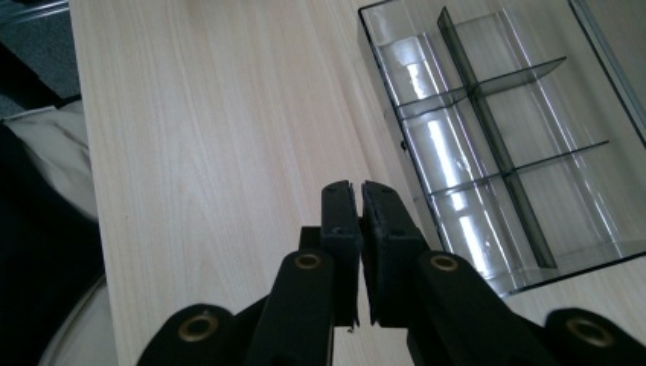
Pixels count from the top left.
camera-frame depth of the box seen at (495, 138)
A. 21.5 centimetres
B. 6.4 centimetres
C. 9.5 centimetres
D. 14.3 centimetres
A.
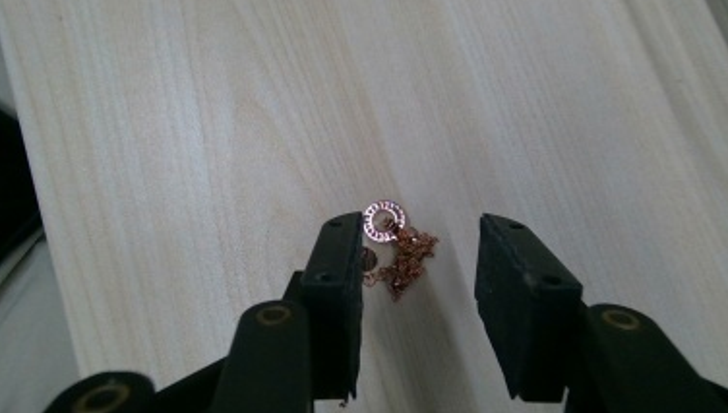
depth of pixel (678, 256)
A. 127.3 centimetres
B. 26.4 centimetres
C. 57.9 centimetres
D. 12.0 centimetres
D.
